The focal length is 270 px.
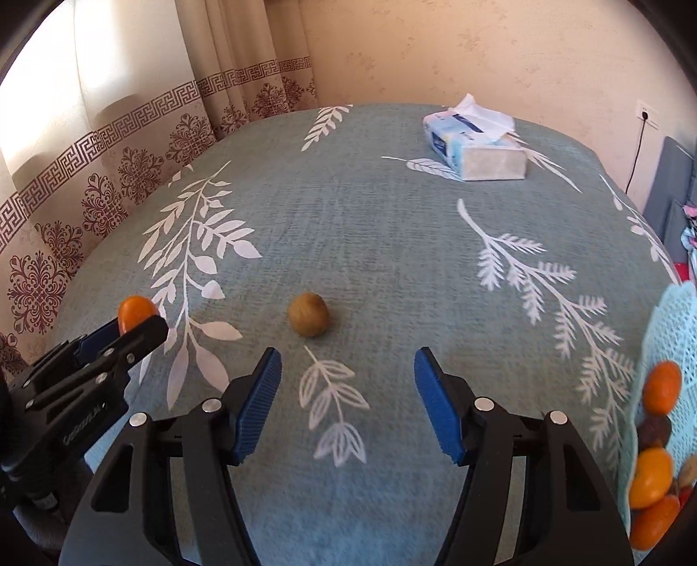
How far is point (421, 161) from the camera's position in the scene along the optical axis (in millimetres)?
295

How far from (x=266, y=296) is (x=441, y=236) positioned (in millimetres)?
148

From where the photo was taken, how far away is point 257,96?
60.8cm

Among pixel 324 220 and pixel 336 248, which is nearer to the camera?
pixel 336 248

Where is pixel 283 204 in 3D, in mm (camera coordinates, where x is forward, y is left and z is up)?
(271, 66, 86)

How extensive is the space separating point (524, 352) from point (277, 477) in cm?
16.1

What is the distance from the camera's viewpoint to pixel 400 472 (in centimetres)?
10.9

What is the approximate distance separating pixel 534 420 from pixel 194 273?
0.27m

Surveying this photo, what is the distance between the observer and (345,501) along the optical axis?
101mm

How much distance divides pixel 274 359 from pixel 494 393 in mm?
119

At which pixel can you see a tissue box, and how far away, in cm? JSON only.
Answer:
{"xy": [475, 146], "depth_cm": 22.7}

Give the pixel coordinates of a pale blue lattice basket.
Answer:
(675, 322)

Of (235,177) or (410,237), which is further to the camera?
(235,177)

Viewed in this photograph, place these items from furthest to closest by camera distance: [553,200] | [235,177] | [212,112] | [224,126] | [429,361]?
[224,126] > [212,112] > [235,177] > [553,200] > [429,361]

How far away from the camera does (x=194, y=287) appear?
214mm

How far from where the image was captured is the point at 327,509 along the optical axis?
0.10 meters

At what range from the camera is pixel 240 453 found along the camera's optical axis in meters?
0.06

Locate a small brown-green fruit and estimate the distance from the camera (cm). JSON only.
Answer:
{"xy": [308, 320], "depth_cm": 15.6}

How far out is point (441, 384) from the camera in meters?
0.09

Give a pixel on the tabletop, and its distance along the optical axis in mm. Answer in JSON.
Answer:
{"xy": [392, 244], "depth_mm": 211}

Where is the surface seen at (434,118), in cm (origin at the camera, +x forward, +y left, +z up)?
(29.2, -11.9, 22.3)
